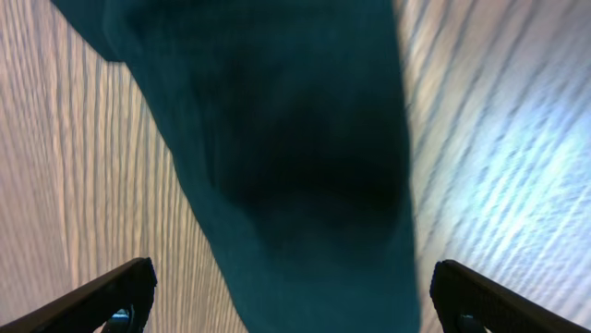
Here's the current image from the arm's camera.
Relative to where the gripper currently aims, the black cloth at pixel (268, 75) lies 1.2 centimeters left and 5.0 centimeters up.
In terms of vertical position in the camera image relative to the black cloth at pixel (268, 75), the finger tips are further down.
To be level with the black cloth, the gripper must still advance 7.9 centimeters.
